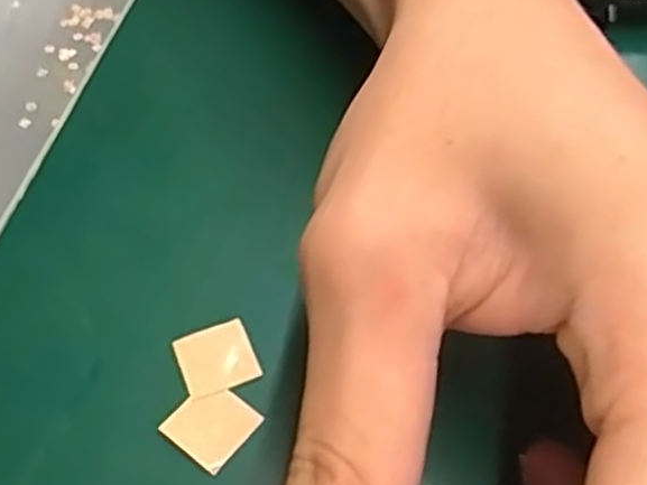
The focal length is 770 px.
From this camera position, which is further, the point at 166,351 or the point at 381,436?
the point at 166,351

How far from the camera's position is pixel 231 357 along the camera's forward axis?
0.165m

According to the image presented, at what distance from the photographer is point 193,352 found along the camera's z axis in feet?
0.545

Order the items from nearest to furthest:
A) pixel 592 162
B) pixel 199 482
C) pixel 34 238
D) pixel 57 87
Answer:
pixel 592 162, pixel 199 482, pixel 34 238, pixel 57 87

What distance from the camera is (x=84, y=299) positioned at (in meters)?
0.174

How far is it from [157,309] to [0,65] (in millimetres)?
1234

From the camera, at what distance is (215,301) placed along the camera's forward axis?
0.174 meters

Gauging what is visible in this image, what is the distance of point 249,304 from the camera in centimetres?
17.3

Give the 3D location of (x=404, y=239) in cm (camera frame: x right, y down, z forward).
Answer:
(1.3, -0.1, 12.0)

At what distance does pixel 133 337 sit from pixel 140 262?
0.020 m

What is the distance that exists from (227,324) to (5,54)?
1.260 meters

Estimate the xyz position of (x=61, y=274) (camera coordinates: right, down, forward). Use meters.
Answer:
(-0.059, 0.007, 0.177)

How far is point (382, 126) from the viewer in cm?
13.3

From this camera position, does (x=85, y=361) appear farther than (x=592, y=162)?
Yes

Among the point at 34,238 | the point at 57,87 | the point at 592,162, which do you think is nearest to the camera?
the point at 592,162

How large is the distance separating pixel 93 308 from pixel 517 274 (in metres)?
0.098

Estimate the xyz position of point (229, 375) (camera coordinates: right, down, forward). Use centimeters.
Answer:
(-2.0, 2.8, 16.3)

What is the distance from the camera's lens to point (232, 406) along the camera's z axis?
0.523ft

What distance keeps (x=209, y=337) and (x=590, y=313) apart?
3.53 inches

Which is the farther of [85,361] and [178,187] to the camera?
[178,187]

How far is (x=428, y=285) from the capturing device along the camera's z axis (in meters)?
0.119

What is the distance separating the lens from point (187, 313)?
172mm
